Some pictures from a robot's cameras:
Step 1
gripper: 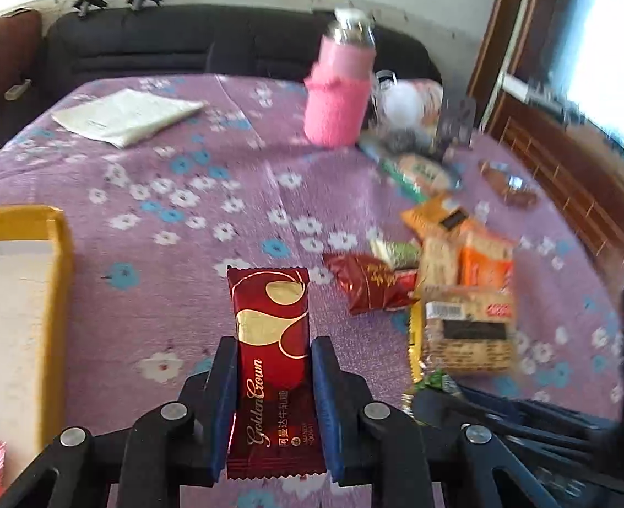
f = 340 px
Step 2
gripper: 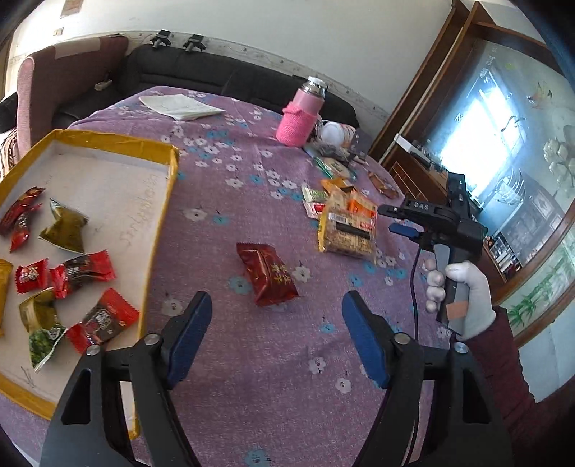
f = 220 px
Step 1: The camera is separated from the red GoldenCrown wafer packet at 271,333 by 11.7 centimeters.
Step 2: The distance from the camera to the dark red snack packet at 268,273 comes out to 20.6 centimeters.
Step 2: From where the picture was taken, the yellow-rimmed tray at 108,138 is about 22.5 centimeters away.
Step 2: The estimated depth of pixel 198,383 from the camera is 13.6 centimeters.
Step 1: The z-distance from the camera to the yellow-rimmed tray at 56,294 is 16.3 centimeters.
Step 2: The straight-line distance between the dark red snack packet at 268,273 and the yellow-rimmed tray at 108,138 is 29.1 centimeters.
